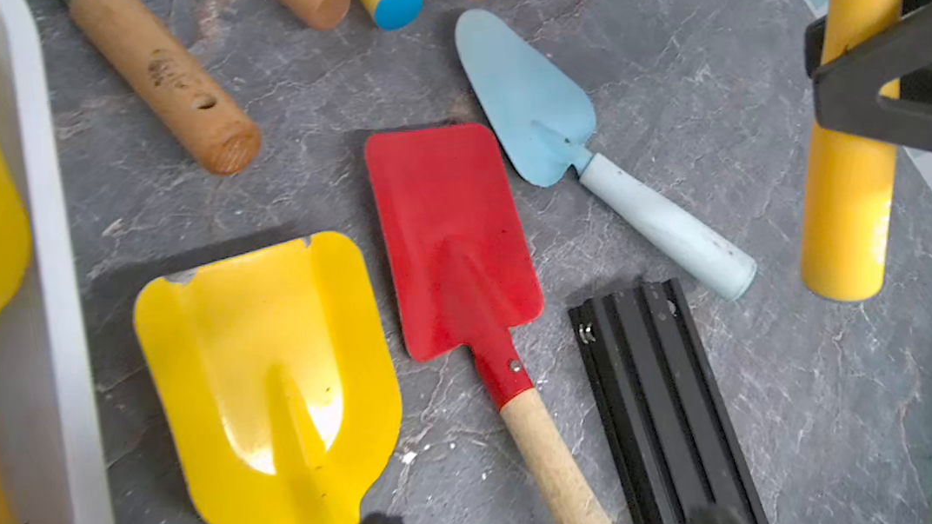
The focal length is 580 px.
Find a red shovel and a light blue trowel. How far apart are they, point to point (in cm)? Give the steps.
Red shovel: pixel (463, 274), depth ≈ 25.1 cm
Light blue trowel: pixel (539, 108), depth ≈ 31.3 cm
Difference across the image ≈ 8.4 cm
Depth difference = 31.3 - 25.1 = 6.2 cm
Distance = √(difference across the image² + depth difference²) = √(8.4² + 6.2²) = 10.4 cm
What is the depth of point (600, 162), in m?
0.31
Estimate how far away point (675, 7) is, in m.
0.44
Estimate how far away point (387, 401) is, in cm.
20.9
